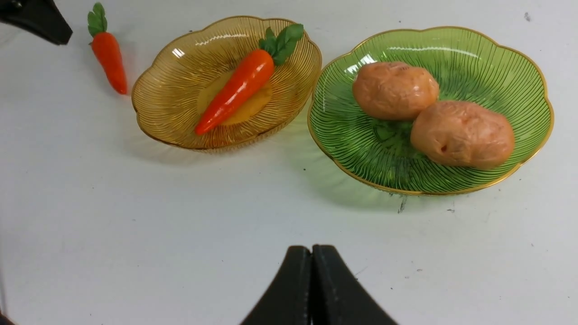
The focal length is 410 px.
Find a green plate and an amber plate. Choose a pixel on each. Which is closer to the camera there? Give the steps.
Green plate: at (484, 73), depth ~ 48.0 cm
Amber plate: at (195, 62), depth ~ 55.5 cm
Comparison: 48.0 < 55.5
Closer: green plate
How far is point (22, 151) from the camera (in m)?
0.57
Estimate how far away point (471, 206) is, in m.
0.40
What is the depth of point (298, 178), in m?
0.46
